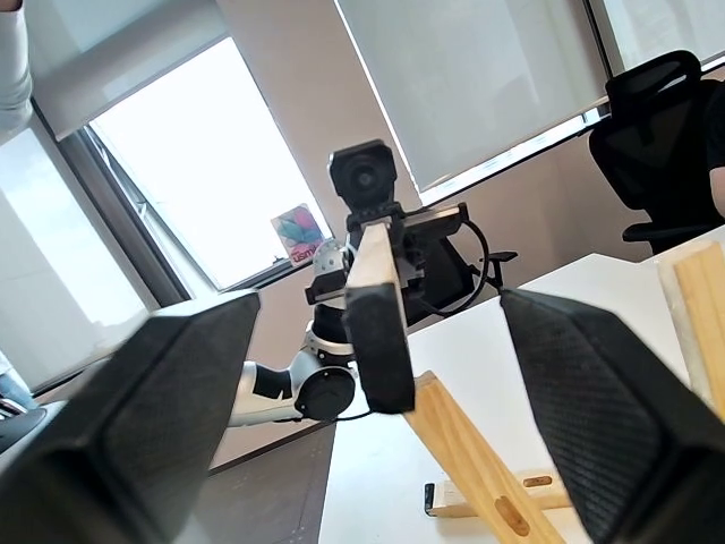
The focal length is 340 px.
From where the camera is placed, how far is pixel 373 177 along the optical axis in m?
0.220

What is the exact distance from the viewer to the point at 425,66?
5.273 ft

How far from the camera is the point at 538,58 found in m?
1.606

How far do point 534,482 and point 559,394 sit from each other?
0.363m

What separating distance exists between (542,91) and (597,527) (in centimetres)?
202.0

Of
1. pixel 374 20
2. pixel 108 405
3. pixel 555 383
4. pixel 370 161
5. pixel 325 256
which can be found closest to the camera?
pixel 108 405

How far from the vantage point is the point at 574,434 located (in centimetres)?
7.0

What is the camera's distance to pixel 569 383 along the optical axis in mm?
70

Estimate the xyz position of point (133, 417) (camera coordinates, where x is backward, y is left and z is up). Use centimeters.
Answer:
(-5.3, 3.6, -2.0)

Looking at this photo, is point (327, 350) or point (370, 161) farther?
point (327, 350)

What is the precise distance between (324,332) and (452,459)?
0.194 metres

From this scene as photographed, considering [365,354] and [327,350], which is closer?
[365,354]

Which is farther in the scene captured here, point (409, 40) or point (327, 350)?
point (409, 40)

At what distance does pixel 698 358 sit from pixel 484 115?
171.9 cm

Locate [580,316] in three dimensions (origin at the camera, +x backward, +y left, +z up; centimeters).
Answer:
(-6.9, -4.3, -0.6)

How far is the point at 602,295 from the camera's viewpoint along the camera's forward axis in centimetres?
66.6

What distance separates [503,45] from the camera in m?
1.589

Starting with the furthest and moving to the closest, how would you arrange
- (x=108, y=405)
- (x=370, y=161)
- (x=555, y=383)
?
(x=370, y=161)
(x=555, y=383)
(x=108, y=405)

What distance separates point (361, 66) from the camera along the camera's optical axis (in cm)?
152.3

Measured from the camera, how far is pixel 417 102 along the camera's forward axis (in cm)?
165.0

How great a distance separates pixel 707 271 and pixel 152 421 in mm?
318

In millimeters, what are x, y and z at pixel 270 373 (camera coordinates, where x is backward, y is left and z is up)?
(-407, 116, -101)

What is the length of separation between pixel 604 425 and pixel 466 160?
1846 mm
